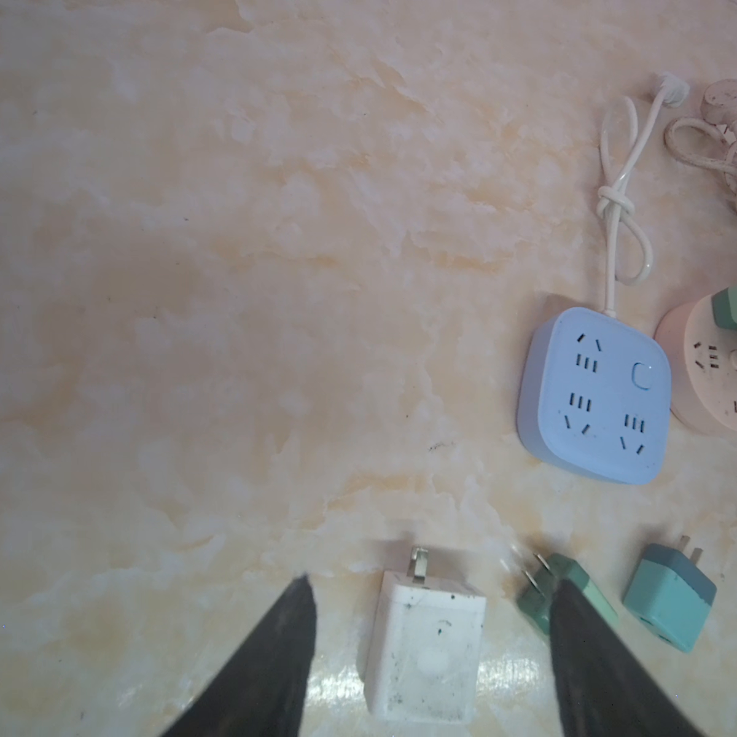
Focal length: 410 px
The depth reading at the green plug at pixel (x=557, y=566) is 10.0 inches.
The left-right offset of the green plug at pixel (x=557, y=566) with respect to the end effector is 3.2 inches to the right.
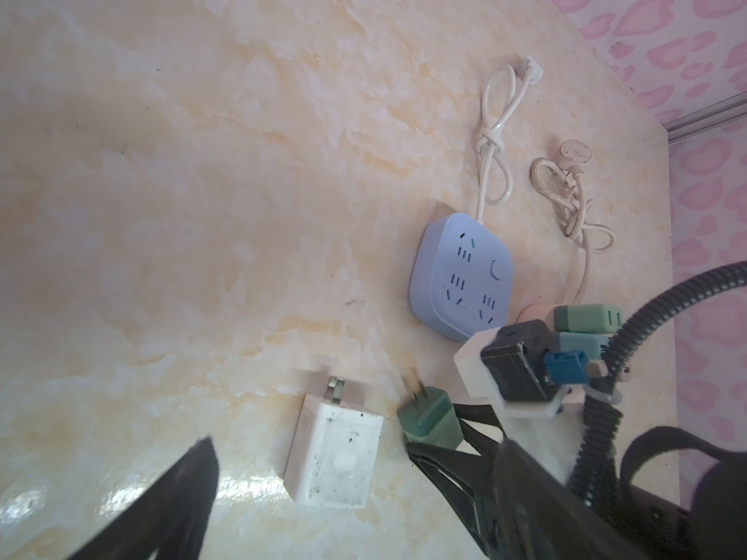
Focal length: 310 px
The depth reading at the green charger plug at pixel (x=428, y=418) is 9.7 inches.
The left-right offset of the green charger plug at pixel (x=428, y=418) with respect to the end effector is 2.4 inches to the right.
